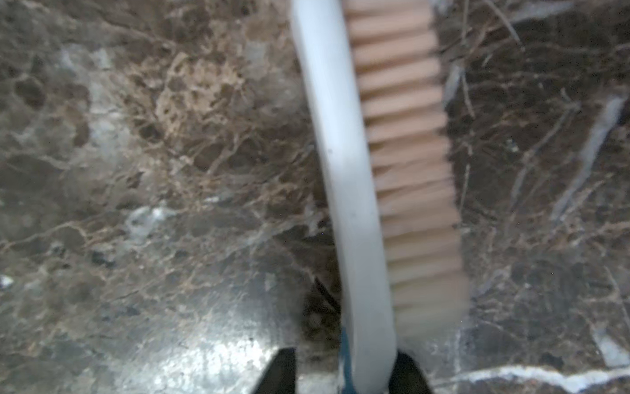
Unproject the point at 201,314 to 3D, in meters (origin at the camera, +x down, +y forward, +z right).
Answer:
(0.039, 0.110, -0.040)

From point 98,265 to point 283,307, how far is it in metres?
0.066

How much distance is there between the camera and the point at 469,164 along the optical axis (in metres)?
0.096

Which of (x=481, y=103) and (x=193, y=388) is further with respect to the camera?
(x=193, y=388)

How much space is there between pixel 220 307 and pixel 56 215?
6.3 centimetres

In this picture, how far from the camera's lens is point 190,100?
0.101 metres

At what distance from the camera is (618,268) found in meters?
0.096

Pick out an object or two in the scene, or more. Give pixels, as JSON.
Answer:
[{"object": "brush", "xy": [344, 147]}]

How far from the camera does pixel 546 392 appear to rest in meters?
0.104

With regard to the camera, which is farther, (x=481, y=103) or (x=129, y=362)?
(x=129, y=362)

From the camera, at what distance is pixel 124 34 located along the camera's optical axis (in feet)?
0.328

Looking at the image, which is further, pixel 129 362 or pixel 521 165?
pixel 129 362

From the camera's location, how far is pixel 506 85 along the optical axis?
0.092 m

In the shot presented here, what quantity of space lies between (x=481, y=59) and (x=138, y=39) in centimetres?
11.1

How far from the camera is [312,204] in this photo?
0.102 m

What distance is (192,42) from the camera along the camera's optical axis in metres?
0.098

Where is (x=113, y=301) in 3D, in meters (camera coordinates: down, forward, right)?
(0.034, 0.112, -0.071)

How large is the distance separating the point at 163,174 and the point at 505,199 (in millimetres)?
116
